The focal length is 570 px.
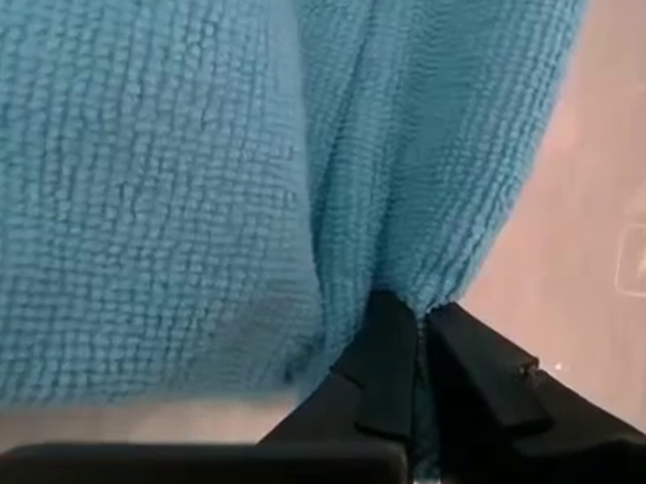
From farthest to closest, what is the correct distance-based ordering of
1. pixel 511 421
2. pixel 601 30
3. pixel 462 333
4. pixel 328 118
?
pixel 601 30 > pixel 328 118 > pixel 462 333 > pixel 511 421

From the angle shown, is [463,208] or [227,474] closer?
[227,474]

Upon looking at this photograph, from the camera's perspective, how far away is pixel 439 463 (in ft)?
0.293

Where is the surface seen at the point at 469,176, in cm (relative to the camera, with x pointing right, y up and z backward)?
(2.6, 1.2, -10.1)

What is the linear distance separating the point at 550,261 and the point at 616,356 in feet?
0.292

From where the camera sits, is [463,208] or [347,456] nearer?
[347,456]

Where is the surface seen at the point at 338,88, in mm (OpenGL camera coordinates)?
(3, 30, -111)

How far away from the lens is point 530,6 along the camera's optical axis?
0.101 metres

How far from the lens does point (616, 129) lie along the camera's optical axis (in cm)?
21.5

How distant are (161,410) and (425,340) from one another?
45 millimetres

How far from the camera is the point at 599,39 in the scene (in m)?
0.195

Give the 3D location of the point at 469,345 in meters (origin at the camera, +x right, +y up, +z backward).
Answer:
(0.021, -0.015, -0.081)

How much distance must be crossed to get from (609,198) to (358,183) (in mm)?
153

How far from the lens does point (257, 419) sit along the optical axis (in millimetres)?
111

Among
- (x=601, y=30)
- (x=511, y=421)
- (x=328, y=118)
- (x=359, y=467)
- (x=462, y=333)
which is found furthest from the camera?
(x=601, y=30)

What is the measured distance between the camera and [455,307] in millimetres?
98

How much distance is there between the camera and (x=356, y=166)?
111mm

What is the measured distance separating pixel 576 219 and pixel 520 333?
1.99 inches

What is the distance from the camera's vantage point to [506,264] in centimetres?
16.6

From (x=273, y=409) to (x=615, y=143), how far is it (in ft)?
0.578

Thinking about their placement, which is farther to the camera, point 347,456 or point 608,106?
point 608,106

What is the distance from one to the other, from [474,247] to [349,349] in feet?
0.113

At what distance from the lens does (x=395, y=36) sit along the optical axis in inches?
4.48
